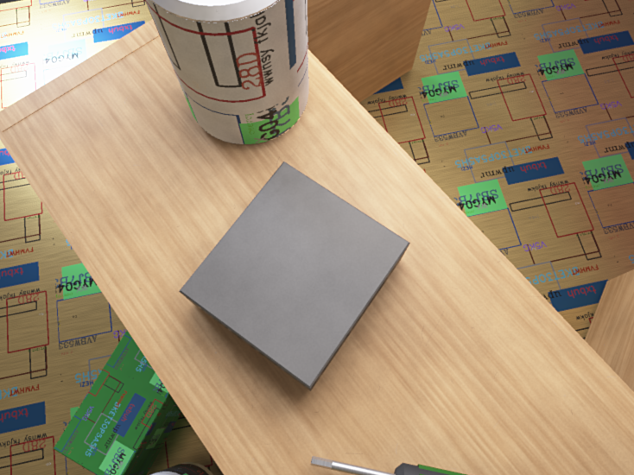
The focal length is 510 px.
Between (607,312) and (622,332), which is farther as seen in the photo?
(607,312)

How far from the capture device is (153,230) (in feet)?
0.95

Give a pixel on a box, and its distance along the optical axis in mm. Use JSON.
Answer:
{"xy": [121, 419], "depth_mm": 437}

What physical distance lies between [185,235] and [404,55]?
1.354 ft

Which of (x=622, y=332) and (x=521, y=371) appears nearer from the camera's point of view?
(x=521, y=371)

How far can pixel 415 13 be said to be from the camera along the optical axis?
1.756ft

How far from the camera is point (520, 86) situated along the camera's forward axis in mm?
637

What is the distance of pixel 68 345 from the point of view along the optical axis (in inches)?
21.05

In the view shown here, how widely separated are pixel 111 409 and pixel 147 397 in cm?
3.1

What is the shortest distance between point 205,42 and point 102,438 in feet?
1.17

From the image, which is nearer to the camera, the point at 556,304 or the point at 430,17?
the point at 556,304

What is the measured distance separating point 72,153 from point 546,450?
1.008 ft

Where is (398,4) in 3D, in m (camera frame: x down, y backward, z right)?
(-0.226, -0.502, 0.079)

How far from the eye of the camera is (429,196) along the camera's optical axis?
0.30 m

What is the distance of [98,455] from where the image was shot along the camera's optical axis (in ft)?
1.40

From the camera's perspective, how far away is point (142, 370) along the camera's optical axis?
45.0cm

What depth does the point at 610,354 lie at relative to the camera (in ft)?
1.54

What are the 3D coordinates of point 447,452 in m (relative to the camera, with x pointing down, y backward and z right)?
(0.106, -0.254, 0.064)
